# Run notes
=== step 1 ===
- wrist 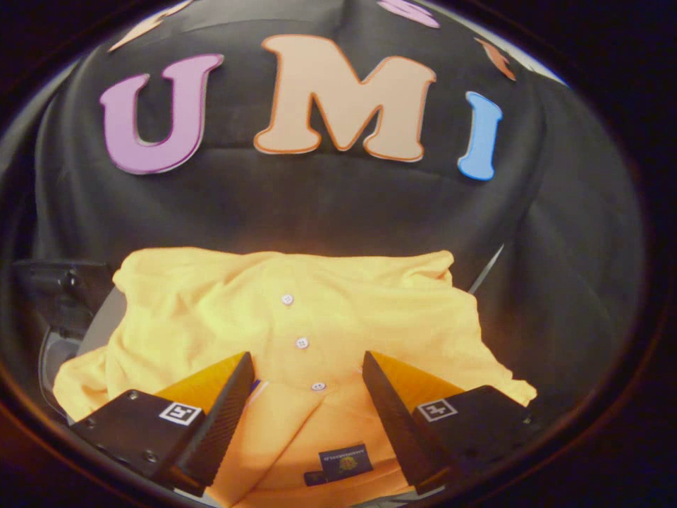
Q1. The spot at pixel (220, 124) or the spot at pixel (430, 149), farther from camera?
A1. the spot at pixel (430, 149)

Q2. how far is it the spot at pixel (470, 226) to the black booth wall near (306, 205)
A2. 18.2 inches

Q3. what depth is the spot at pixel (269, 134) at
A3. 14.0 inches

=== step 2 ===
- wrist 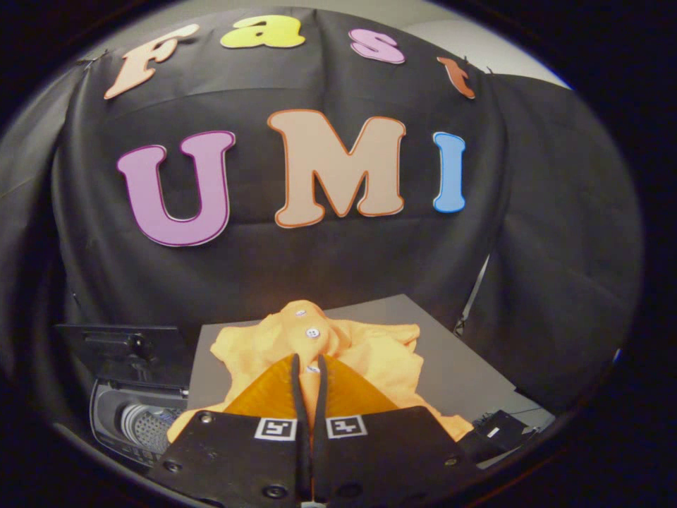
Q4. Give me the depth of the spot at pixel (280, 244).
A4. 21.8 inches

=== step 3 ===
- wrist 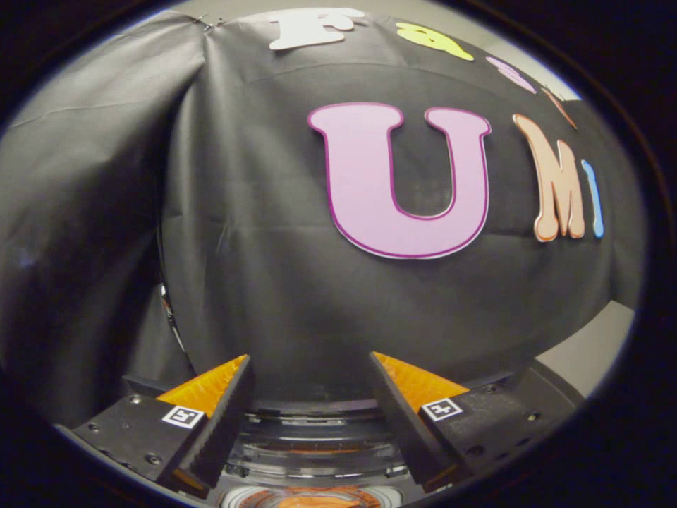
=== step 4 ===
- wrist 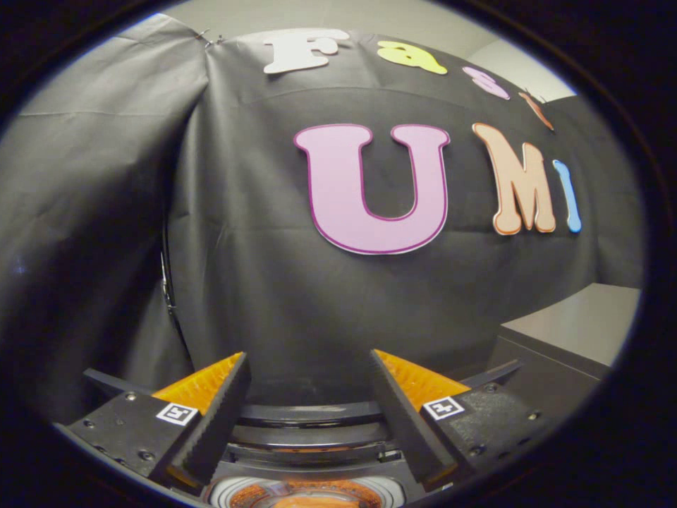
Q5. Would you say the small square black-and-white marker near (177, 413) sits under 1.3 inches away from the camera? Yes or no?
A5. no

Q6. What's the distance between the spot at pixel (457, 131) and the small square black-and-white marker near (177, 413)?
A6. 25.2 inches

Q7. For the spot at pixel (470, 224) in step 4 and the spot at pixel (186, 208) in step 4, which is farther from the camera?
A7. the spot at pixel (470, 224) in step 4

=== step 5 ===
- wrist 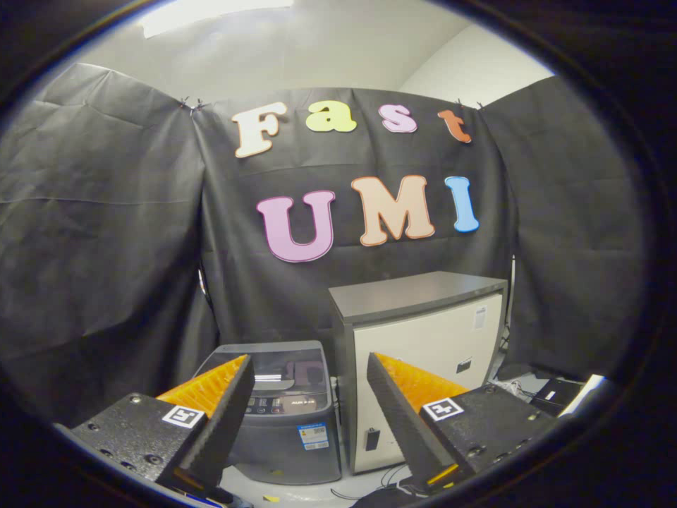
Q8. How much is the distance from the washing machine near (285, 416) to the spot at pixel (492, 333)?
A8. 18.8 inches

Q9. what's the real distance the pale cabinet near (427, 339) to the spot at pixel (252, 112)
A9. 43.9 inches

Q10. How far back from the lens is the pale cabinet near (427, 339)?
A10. 14.2 inches

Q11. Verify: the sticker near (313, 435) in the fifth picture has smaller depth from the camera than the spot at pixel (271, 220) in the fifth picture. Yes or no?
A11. yes

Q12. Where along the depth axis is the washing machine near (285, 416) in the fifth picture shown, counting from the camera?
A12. 14.0 inches

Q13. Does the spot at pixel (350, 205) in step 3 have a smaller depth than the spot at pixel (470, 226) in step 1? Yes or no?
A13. yes

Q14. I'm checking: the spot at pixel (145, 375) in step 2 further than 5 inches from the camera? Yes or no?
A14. yes

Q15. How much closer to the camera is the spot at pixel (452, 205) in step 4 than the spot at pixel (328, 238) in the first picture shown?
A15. 3.9 inches

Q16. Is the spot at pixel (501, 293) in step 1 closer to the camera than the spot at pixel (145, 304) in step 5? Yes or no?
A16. no

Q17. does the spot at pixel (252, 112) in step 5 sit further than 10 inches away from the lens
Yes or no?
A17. yes

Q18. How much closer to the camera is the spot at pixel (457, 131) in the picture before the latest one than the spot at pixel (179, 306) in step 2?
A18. 4.3 inches

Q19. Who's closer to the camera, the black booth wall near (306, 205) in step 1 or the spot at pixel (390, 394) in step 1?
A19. the spot at pixel (390, 394) in step 1

